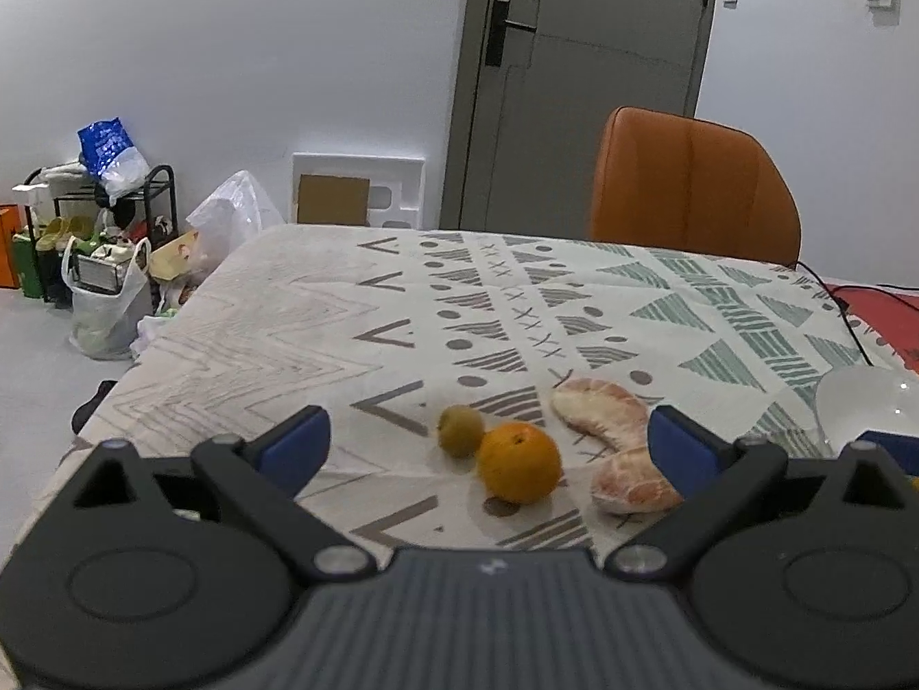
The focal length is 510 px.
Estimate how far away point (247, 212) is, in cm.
142.0
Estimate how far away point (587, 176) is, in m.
1.78
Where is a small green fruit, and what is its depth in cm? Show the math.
Location: (461, 430)
Opposite edges: (448, 455), (471, 407)
Apparent size = √((471 - 448)² + (455 - 407)²) = 53 px
True size ≈ 2.9 cm
Distance = focal length × true size / apparent size = 510 × 2.9 / 53 = 27.9 cm
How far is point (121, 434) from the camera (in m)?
0.22
